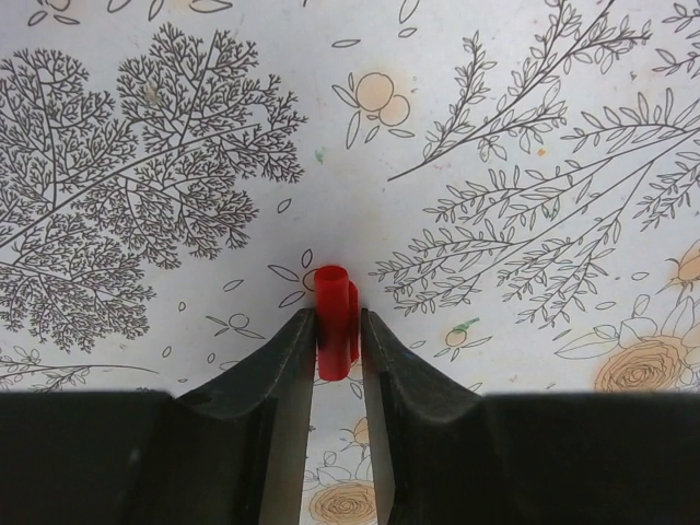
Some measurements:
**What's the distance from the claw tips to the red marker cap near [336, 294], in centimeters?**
1.7 centimeters

